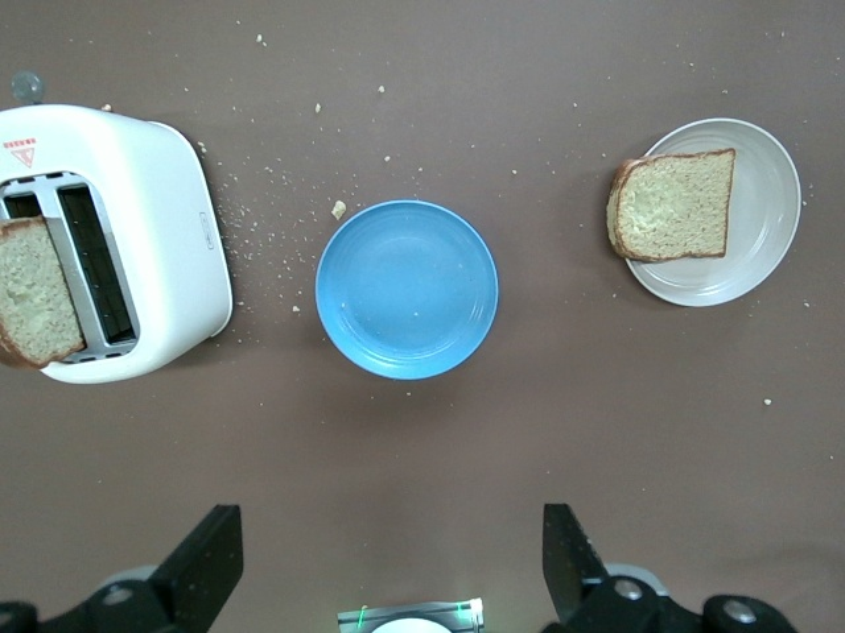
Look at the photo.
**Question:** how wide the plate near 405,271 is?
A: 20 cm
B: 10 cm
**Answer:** A

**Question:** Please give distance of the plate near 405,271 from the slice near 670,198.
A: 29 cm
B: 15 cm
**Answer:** A

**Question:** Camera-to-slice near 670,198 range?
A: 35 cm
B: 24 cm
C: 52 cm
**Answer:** C

